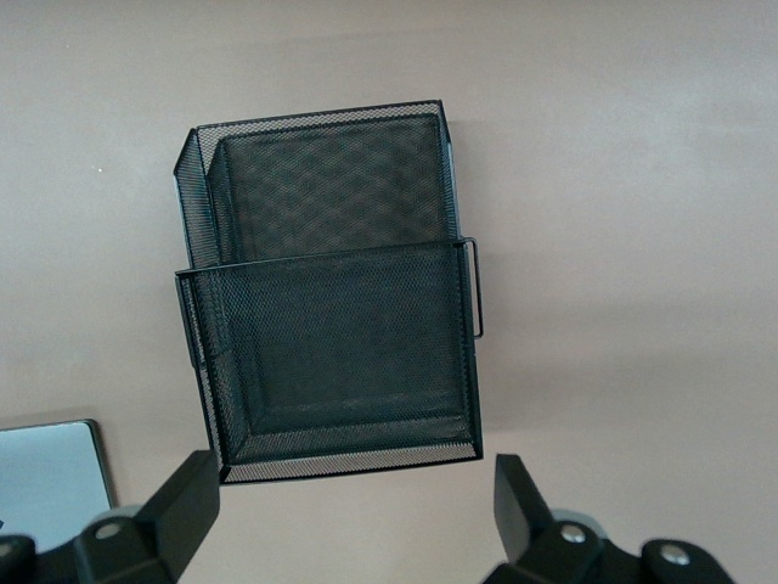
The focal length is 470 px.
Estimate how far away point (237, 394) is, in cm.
49.4
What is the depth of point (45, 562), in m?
0.102
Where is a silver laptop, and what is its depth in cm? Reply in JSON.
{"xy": [55, 489], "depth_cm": 58.9}
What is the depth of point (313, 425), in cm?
54.1
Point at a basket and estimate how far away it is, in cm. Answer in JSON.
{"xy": [309, 370], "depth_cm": 56.4}
